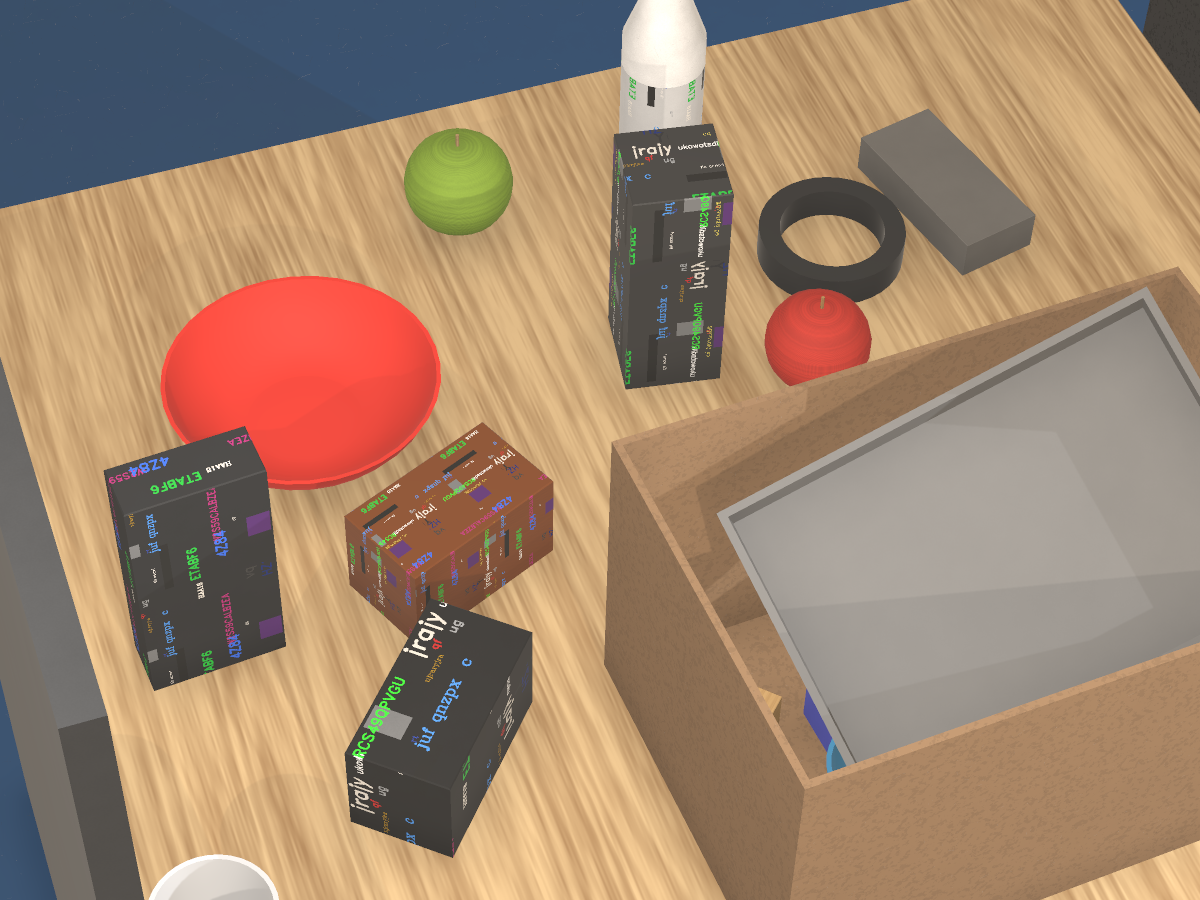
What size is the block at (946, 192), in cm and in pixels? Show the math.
True size ≈ 13.7 cm
Edges: (884, 127), (1007, 254)
Size in the image = √((1007 − 884)² + (254 − 127)²) = 177 px
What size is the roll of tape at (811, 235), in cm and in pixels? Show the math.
True size ≈ 10.5 cm
Edges: (758, 229), (903, 247)
Size in the image = √((903 − 758)² + (247 − 229)²) = 146 px
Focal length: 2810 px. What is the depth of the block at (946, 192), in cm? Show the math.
Distance = focal length × true size / size in the image = 2810 × 13.7 / 177 = 217.5 cm
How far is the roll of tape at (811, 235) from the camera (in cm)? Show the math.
Distance = focal length × true size / size in the image = 2810 × 10.5 / 146 = 202.1 cm
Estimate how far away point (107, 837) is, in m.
1.18
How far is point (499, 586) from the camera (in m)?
1.84
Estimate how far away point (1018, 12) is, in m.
2.22
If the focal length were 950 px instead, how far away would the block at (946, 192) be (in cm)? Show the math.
Distance = focal length × true size / size in the image = 950 × 13.7 / 177 = 73.5 cm
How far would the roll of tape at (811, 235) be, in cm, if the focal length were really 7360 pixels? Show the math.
Distance = focal length × true size / size in the image = 7360 × 10.5 / 146 = 529.3 cm
